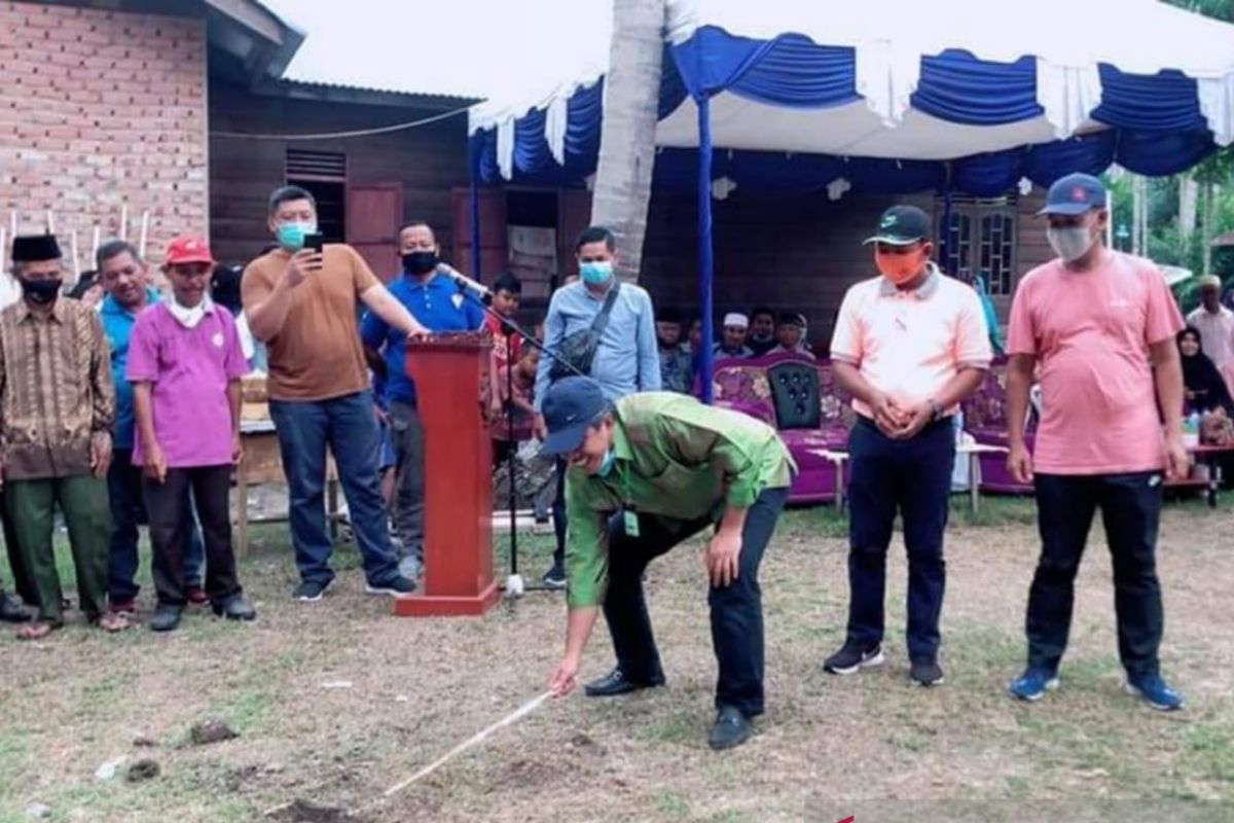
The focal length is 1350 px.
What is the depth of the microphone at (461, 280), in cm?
569.9
